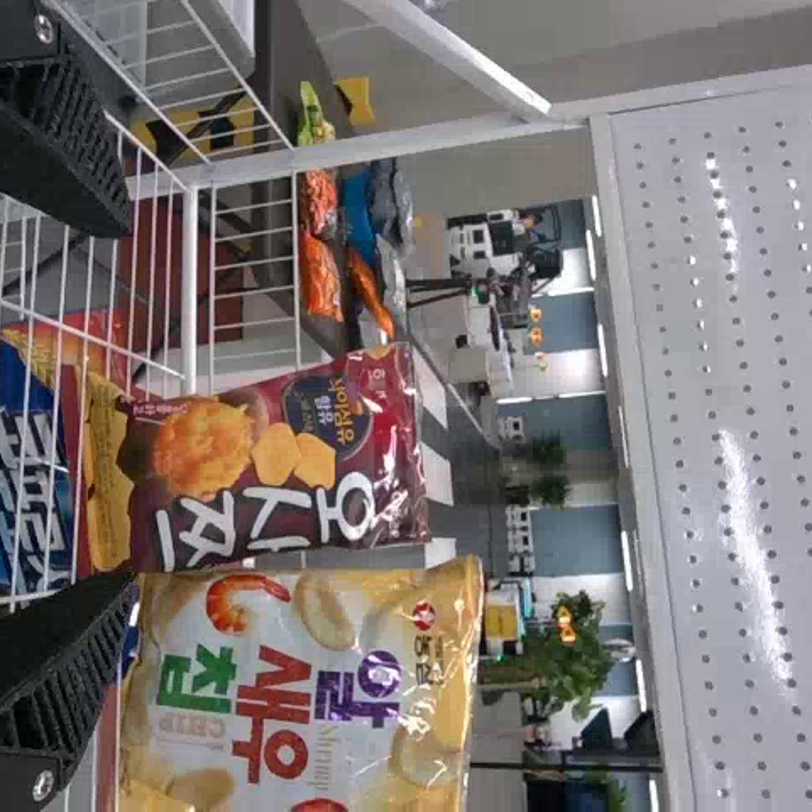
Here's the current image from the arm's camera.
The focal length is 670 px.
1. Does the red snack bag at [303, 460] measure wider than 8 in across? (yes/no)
No.
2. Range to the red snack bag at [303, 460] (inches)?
18.0 in.
